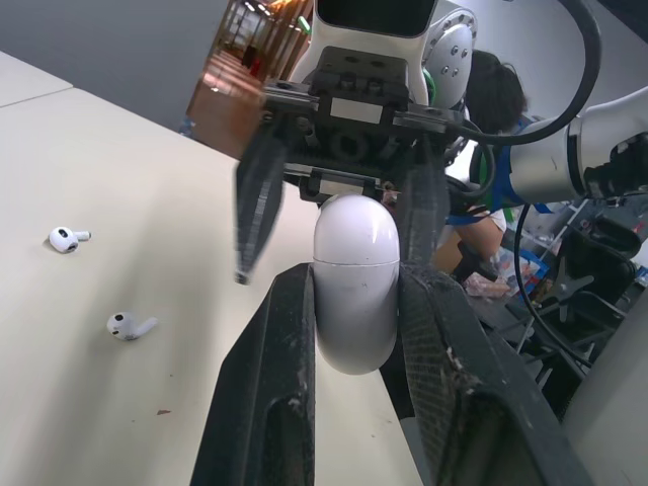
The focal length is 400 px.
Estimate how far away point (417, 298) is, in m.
0.08
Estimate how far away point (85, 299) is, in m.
0.24
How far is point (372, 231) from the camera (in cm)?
8.9
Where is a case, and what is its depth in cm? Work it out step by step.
Position in the image: (352, 284)
Edges: (350, 373), (358, 195)
Span in pixels = √((358 - 350)² + (373 - 195)²) = 178 px
True span ≈ 4.2 cm
Distance = focal length · true span / span in pixels = 400 · 4.2 / 178 = 9.4 cm
